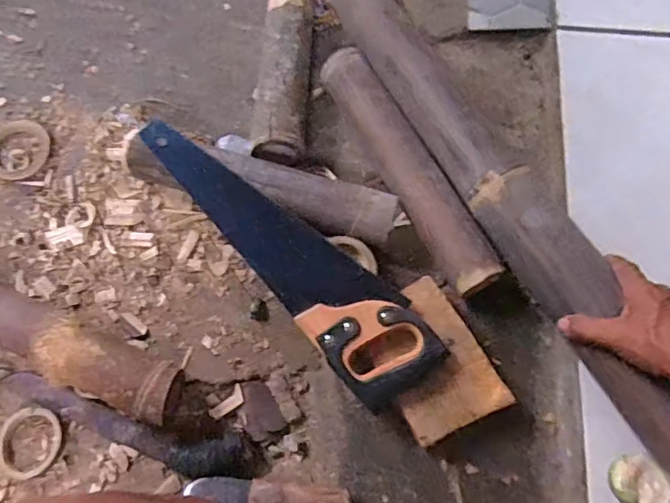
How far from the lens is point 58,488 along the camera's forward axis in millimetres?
598

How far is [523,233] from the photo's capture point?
0.610m

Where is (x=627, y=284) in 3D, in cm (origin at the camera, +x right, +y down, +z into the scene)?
(28.7, 3.2, 55.5)

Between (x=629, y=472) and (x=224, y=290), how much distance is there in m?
0.485

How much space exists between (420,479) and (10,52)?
2.742ft

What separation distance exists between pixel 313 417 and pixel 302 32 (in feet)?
1.706

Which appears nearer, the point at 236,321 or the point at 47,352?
the point at 47,352

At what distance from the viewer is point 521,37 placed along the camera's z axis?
0.805 meters

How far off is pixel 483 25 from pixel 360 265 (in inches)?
16.66

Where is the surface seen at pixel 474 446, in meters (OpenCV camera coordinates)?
(0.159, 0.225, 0.637)

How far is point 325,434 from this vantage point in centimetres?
64.7

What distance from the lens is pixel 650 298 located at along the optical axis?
52.0cm

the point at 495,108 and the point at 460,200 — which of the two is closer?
the point at 460,200

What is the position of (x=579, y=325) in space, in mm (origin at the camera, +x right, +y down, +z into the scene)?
(240, 73, 553)

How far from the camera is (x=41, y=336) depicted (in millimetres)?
591

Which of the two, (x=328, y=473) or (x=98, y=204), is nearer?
(x=328, y=473)

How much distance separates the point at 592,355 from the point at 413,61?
15.88 inches

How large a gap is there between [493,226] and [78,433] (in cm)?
54.9

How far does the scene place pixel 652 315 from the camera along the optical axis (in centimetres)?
50.1

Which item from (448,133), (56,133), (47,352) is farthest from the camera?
(56,133)

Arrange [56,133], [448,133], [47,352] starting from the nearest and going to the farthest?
[47,352] → [448,133] → [56,133]

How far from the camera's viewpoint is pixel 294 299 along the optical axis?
0.642m

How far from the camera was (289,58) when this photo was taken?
73.8 centimetres
